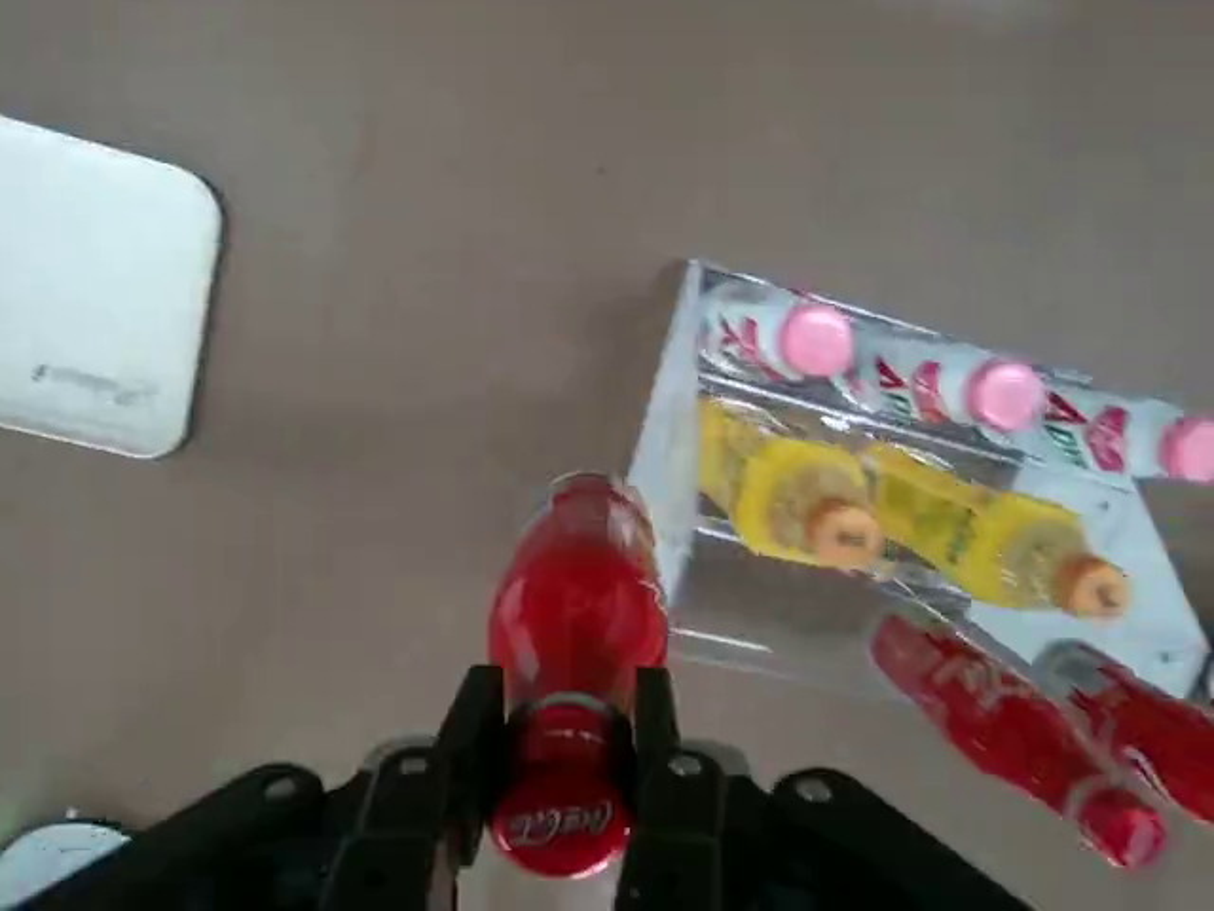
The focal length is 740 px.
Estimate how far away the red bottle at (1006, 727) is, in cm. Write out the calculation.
Real span: about 17.7 cm
Edges: (880, 624), (1158, 853)
Span in the image = sqrt((1158 - 880)^2 + (853 - 624)^2) = 360 px
Distance = focal length * real span / span in the image = 740 * 17.7 / 360 = 36.4 cm
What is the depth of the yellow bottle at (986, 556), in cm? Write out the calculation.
Real span: about 5.7 cm
Edges: (973, 595), (1009, 493)
Span in the image = sqrt((1009 - 973)^2 + (595 - 493)^2) = 108 px
Distance = focal length * real span / span in the image = 740 * 5.7 / 108 = 39.1 cm
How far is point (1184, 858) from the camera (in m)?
0.77
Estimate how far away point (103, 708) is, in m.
0.62
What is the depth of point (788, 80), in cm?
56.4
